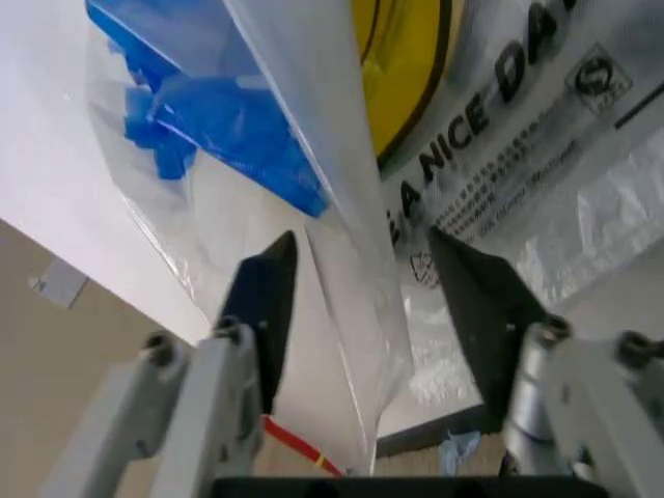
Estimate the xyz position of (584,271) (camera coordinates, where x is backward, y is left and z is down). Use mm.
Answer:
(-201, -154, 9)

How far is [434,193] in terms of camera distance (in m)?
0.217

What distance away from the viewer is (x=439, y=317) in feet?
0.892

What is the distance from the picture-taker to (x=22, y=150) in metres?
0.530

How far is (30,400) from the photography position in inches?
66.85

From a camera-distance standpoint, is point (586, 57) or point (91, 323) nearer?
point (586, 57)

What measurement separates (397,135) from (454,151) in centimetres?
3.4

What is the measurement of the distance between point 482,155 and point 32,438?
2271 mm

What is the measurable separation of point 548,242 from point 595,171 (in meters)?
0.039

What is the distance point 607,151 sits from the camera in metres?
0.169

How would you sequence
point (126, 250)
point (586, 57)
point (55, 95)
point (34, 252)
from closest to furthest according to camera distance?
point (586, 57)
point (55, 95)
point (126, 250)
point (34, 252)

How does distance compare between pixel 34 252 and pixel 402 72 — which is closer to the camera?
pixel 402 72

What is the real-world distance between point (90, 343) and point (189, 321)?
1539 mm

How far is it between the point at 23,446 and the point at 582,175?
2.324 meters

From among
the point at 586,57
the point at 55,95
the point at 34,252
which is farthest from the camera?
the point at 34,252

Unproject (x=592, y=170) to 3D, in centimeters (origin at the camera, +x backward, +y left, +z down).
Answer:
(-17.5, -13.8, -3.2)

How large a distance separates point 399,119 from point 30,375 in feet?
7.434

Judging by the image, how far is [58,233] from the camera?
695 millimetres

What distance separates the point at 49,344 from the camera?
178.4cm

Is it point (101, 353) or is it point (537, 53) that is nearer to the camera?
point (537, 53)

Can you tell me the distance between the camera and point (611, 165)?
0.170 m

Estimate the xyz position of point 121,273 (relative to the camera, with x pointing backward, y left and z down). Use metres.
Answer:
(-0.702, 0.435, 0.035)

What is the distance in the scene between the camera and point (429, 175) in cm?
21.3
